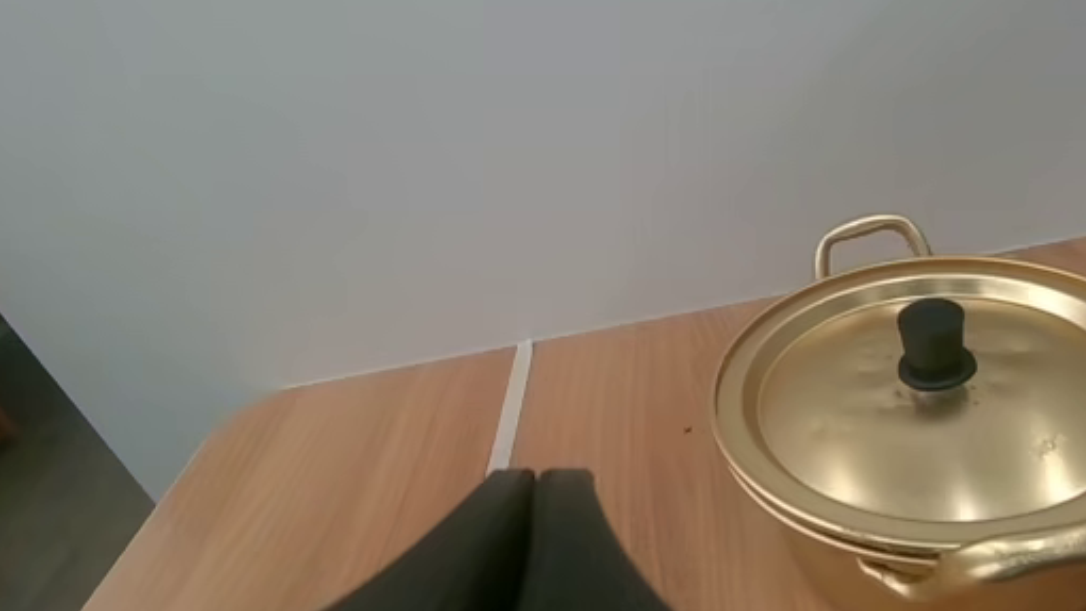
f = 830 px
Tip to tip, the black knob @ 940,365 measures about 33 mm.
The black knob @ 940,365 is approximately 20 mm in width.
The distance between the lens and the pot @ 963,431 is 278 mm.
